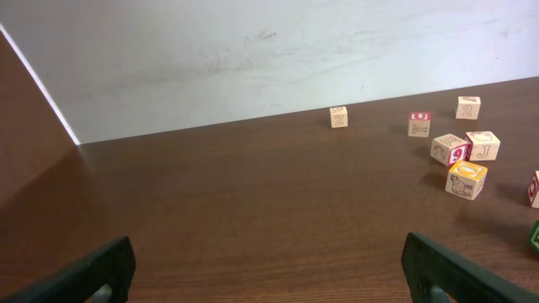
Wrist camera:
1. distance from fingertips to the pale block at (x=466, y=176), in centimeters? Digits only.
30.8
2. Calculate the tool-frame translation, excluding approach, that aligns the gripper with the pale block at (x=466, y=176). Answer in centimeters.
22.3 right, then 8.8 down
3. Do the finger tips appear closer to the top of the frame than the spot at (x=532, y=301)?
yes
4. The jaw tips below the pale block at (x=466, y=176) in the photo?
yes
